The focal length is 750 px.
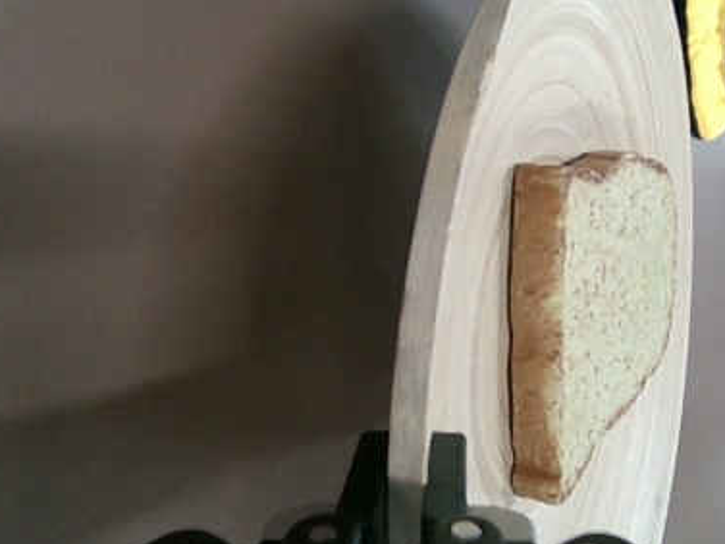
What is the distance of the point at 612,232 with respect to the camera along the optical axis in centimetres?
25.7

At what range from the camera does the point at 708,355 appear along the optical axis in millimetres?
647

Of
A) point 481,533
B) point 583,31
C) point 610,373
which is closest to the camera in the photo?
point 481,533

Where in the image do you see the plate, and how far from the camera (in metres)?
(490,197), 0.217 metres

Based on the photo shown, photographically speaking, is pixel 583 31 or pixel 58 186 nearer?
pixel 58 186

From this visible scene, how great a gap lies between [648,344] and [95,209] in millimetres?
220

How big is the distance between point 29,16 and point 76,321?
80mm

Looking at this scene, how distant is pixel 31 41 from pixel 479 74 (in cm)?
11.5

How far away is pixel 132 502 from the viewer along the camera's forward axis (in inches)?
9.06

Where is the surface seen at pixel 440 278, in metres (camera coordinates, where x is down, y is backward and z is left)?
(0.001, -0.147, -0.016)

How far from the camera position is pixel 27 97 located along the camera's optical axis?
0.197 metres

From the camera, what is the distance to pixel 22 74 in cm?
19.5

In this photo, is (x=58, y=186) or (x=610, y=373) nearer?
(x=58, y=186)

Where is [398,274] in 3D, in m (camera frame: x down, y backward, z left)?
(0.001, -0.311, -0.015)

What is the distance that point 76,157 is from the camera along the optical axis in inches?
8.18

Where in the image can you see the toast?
[596, 301]

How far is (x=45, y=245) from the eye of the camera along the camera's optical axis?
20.4 cm

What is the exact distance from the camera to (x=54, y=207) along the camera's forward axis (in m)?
0.205
